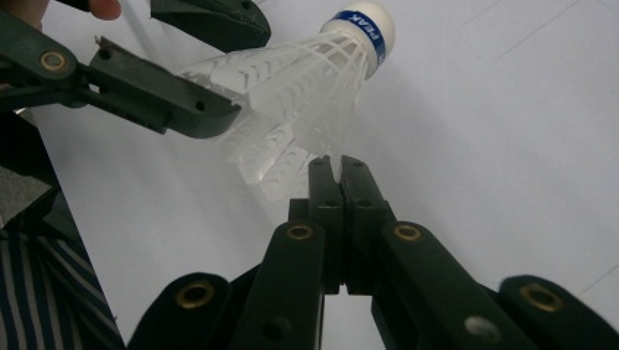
Calculate the distance from the striped sleeve located at (51, 292) to the spot at (365, 202).
274 millimetres.
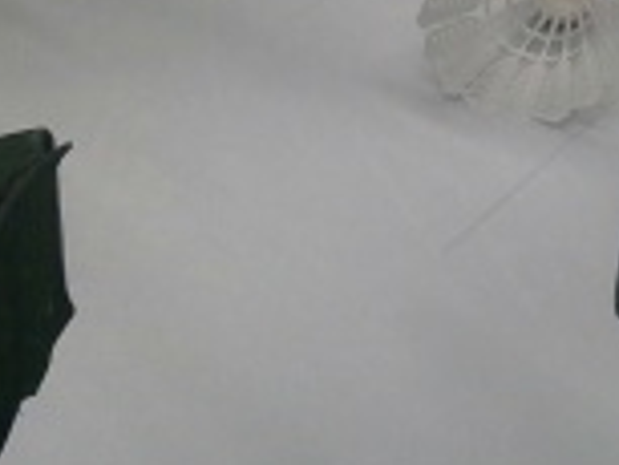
Calculate the distance from the spot at (277, 256) to the spot at (159, 345).
41 millimetres.
